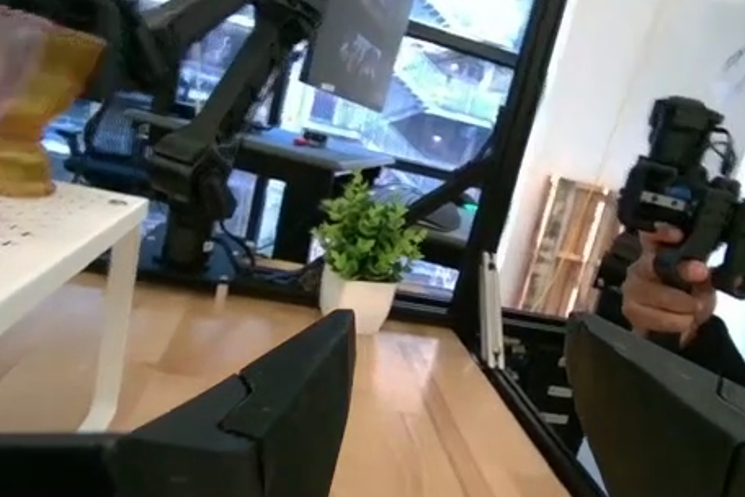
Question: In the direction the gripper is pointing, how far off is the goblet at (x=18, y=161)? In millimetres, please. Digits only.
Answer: 181

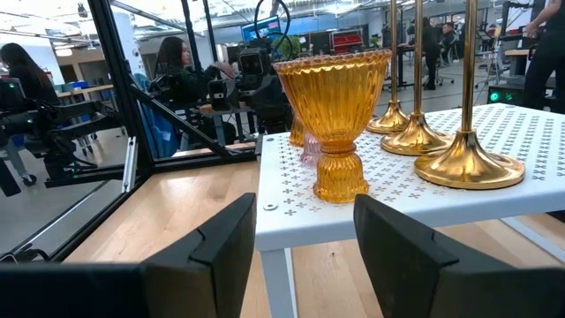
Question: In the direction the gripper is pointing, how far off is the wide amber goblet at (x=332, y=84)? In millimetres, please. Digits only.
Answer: 66

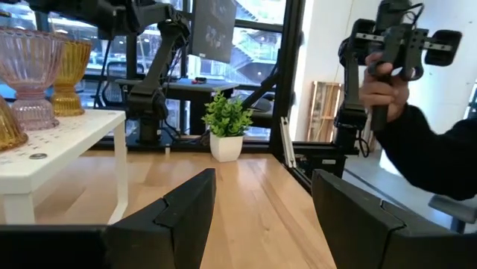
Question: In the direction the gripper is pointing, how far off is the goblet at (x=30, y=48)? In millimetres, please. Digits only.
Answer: 133

